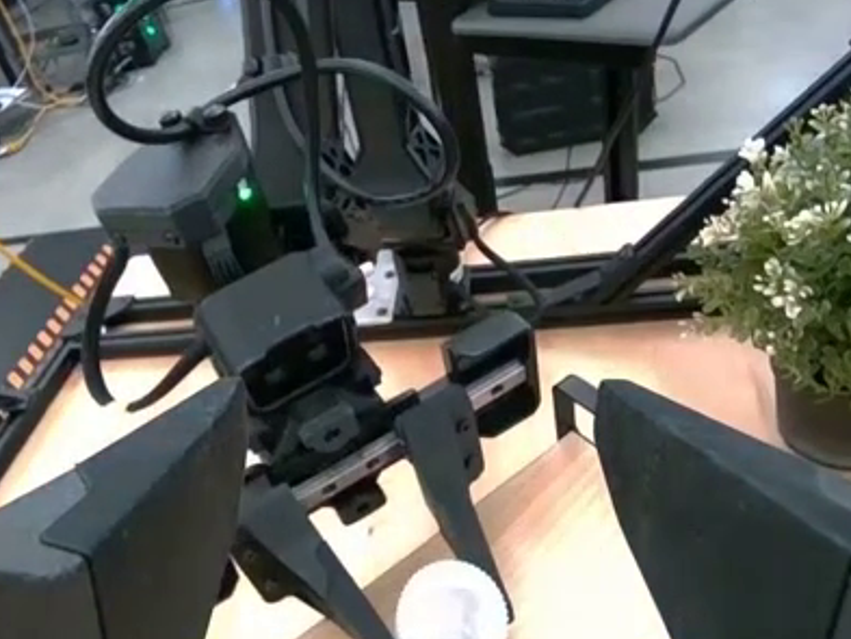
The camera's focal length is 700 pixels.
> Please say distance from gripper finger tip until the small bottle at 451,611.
About 132 millimetres from the small bottle at 451,611.
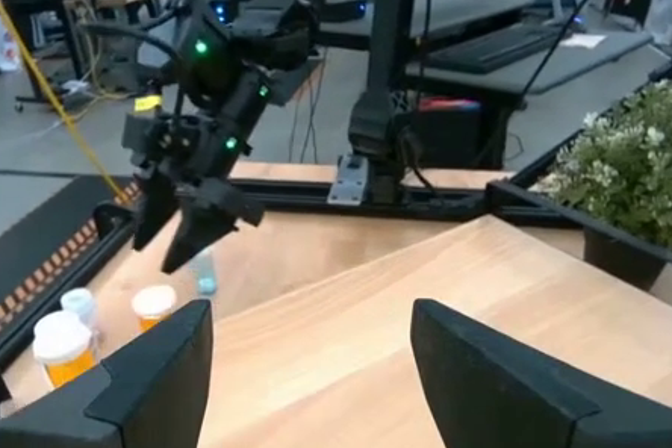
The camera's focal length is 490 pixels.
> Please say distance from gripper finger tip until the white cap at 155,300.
About 410 millimetres from the white cap at 155,300.
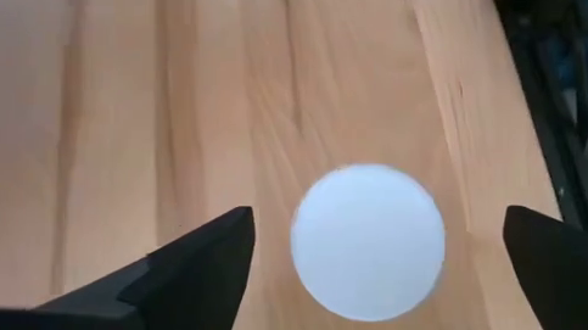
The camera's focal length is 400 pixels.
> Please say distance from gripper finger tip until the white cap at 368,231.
About 5 millimetres from the white cap at 368,231.
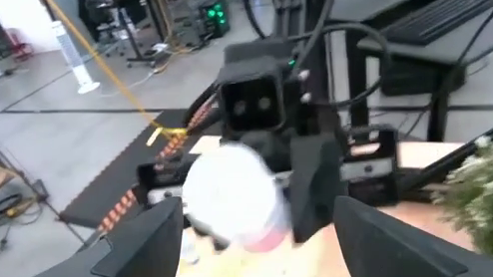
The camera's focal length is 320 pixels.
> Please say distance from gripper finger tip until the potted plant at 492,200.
About 357 millimetres from the potted plant at 492,200.
